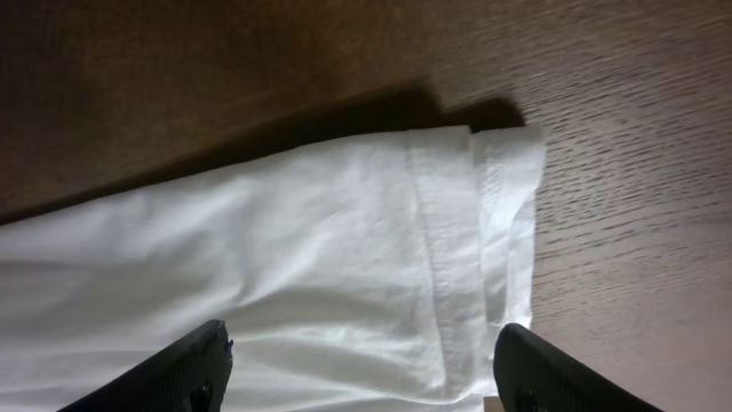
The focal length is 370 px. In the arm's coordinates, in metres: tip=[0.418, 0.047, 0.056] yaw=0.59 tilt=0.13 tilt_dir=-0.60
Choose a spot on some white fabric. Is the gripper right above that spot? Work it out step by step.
White fabric: at (347, 244)
Where the gripper would land: (356, 218)
Offset right in the image ≈ -0.004 m
Offset up in the image ≈ -0.013 m
Image right, in the arm's axes = (cos(yaw), sin(yaw)) = (cos(0.59), sin(0.59)) = (0.831, 0.556)
Image up, in the arm's axes = (-sin(yaw), cos(yaw)) = (-0.556, 0.831)
Move = offset right × image right + offset up × image up = -0.004 × (0.831, 0.556) + (-0.013) × (-0.556, 0.831) = (0.004, -0.013) m
Goal = tip + move = (0.418, 0.047) + (0.004, -0.013) = (0.422, 0.034) m
Length of the move = √(0.004² + (-0.013)²) = 0.014 m
Lined up (within 0.02 m)? 0.014 < 0.02, so yes
